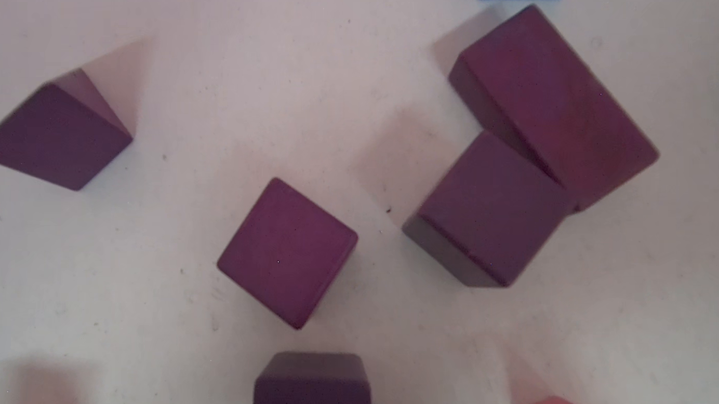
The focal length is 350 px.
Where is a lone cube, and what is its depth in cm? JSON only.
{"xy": [288, 251], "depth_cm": 9.9}
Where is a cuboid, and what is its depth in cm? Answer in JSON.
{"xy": [550, 102], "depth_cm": 10.8}
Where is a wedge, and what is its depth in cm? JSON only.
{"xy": [54, 135], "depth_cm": 11.6}
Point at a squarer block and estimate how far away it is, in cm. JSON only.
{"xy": [486, 211], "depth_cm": 9.4}
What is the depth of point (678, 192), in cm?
11.6
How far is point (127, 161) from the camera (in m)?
0.140
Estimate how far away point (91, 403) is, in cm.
12.9
